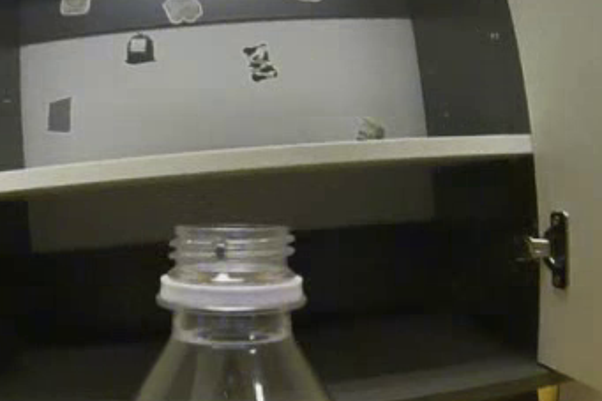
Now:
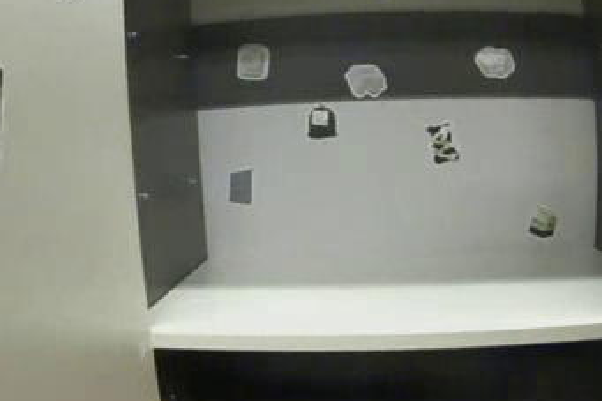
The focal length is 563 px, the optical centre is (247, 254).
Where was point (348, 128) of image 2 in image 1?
[166, 52]
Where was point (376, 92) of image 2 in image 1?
[193, 18]
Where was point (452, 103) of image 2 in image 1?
[268, 26]
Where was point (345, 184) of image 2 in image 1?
[163, 106]
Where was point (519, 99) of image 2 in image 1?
[335, 20]
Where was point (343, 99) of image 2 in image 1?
[161, 27]
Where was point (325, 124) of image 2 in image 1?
[143, 50]
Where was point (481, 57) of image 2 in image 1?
out of view
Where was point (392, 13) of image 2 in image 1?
out of view
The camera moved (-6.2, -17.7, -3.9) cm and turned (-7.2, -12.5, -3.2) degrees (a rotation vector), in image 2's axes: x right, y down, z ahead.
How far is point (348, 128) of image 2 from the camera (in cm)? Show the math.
In image 1: (166, 52)
Lens distortion: too large to triangulate
Estimated depth ≈ 61.2 cm
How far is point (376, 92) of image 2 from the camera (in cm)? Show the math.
In image 1: (193, 18)
Lens distortion: too large to triangulate
Estimated depth ≈ 59.4 cm
